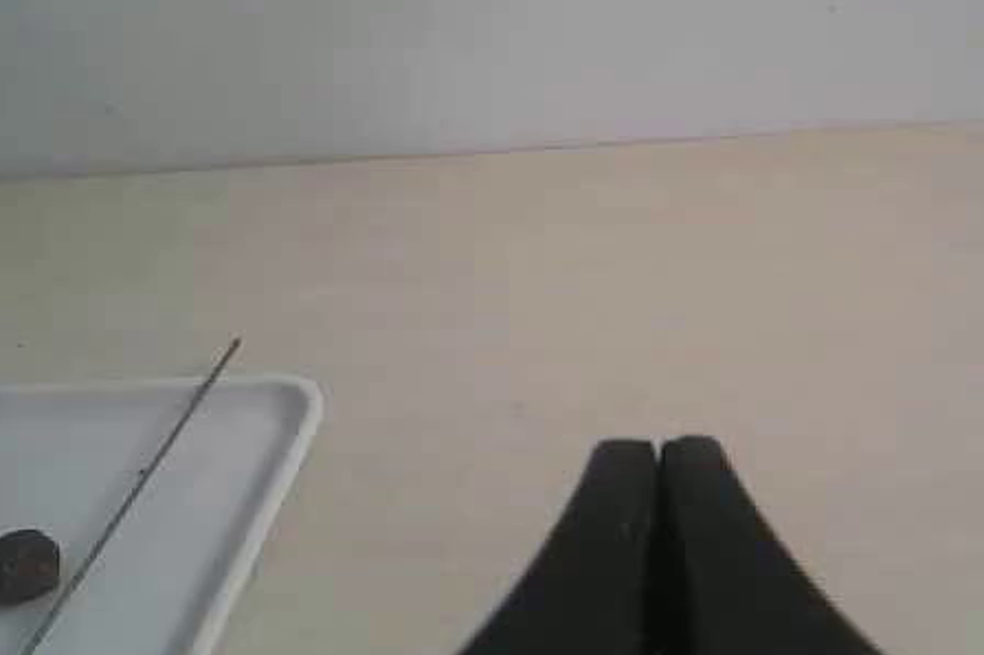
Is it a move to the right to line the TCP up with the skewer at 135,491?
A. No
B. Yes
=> A
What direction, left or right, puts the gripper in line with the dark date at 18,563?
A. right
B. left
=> B
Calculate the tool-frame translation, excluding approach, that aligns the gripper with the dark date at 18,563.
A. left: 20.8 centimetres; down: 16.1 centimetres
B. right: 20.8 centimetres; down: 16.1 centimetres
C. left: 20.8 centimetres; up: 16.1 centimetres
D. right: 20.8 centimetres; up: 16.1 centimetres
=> A
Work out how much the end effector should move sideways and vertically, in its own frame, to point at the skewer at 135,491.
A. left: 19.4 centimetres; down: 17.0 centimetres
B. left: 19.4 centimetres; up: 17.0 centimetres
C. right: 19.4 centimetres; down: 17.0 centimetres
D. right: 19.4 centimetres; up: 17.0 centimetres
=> A
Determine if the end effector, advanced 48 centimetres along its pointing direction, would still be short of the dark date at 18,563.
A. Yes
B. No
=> B
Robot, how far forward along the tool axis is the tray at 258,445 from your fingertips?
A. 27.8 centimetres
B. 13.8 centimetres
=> A
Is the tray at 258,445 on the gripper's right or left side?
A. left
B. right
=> A
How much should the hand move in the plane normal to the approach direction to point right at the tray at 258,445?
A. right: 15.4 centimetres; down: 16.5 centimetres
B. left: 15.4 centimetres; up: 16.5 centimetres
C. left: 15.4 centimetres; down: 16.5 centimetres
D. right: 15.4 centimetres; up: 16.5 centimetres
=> C
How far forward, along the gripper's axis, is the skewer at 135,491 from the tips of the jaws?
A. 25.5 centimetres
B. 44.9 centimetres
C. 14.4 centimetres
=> A
